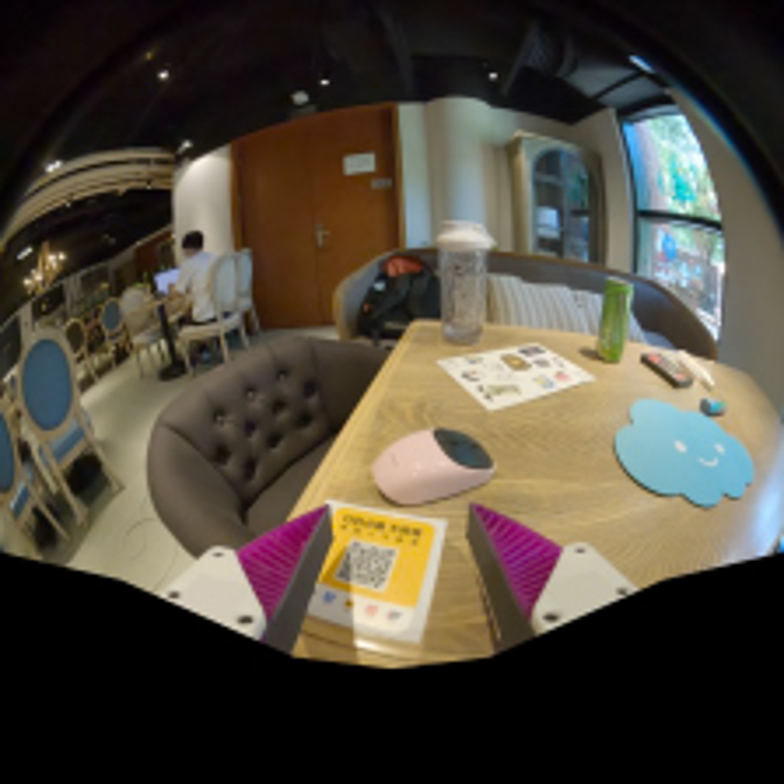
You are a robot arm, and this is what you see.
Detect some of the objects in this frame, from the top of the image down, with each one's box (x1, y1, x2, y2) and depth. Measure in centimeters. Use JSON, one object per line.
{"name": "wooden door", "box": [231, 105, 399, 329], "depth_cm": 261.3}
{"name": "clear plastic bottle", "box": [438, 220, 494, 343], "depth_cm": 43.9}
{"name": "blue upholstered chair", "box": [234, 248, 262, 332], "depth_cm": 252.6}
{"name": "black backpack", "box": [357, 256, 441, 343], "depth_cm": 134.9}
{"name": "blue upholstered chair", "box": [178, 256, 248, 374], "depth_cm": 211.6}
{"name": "striped cushion", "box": [486, 273, 648, 343], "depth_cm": 118.4}
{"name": "green bottle", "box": [595, 276, 634, 364], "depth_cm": 42.2}
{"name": "brown leather armchair", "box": [147, 336, 388, 556], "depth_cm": 54.7}
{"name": "white paper sheet", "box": [438, 343, 595, 410], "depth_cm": 41.3}
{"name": "pink computer mouse", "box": [371, 427, 494, 504], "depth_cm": 23.6}
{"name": "yellow QR code card", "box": [308, 500, 448, 640], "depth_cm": 18.7}

